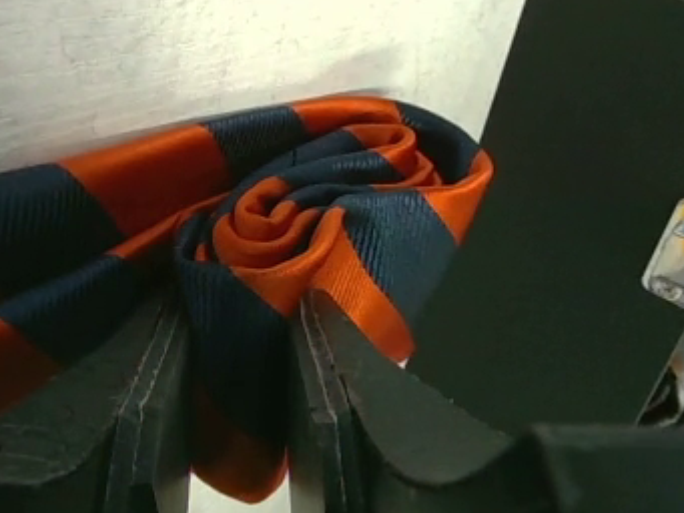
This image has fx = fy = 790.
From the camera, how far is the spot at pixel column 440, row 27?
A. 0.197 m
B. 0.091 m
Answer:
A
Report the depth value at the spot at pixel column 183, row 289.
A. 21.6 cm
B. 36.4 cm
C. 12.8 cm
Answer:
C
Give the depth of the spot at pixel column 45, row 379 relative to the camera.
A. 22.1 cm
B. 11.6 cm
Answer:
B
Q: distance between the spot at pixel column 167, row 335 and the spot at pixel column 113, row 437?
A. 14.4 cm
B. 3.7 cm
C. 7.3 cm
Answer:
B
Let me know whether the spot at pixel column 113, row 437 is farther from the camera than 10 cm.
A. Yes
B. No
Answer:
B
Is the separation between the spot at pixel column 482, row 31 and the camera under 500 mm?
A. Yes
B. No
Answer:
A
